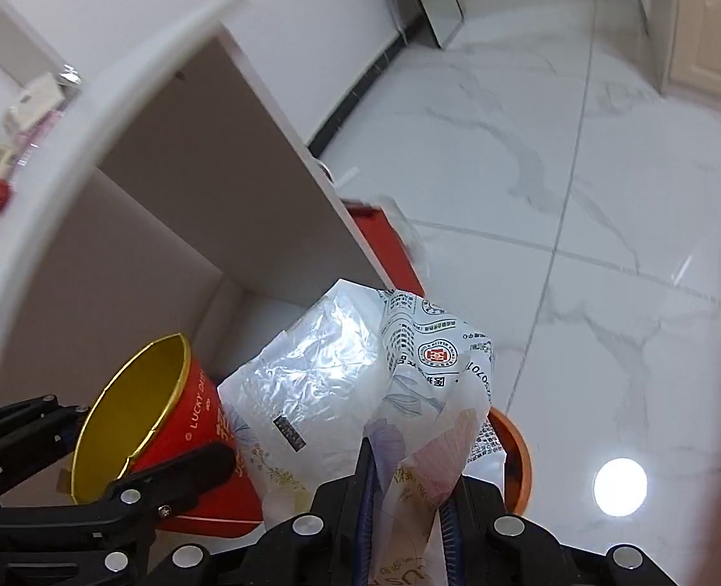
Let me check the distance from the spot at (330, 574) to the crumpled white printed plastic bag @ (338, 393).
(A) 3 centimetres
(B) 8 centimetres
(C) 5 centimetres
(B) 8 centimetres
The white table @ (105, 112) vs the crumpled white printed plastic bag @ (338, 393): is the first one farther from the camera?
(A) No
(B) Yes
(B) Yes
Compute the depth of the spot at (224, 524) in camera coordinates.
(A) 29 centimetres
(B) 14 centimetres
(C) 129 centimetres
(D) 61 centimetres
(B) 14 centimetres
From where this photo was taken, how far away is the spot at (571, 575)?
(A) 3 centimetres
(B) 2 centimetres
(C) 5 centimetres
(C) 5 centimetres
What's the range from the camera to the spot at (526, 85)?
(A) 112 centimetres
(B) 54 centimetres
(A) 112 centimetres
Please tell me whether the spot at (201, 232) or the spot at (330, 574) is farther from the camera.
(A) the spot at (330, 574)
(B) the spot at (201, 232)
(B) the spot at (201, 232)
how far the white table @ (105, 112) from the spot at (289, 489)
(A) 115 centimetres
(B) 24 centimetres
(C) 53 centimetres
(B) 24 centimetres
